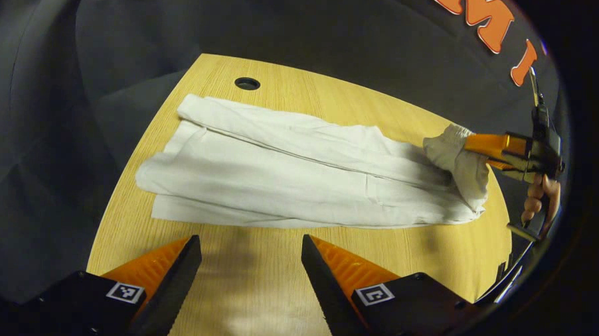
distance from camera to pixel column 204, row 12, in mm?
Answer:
Pixel column 204, row 12 sits about 345 millimetres away.
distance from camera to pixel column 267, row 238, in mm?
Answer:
Pixel column 267, row 238 sits about 245 millimetres away.
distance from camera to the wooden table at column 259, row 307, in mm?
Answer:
The wooden table at column 259, row 307 sits about 188 millimetres away.
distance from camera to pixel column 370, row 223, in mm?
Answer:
Pixel column 370, row 223 sits about 299 millimetres away.
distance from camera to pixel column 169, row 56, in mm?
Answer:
Pixel column 169, row 56 sits about 406 millimetres away.
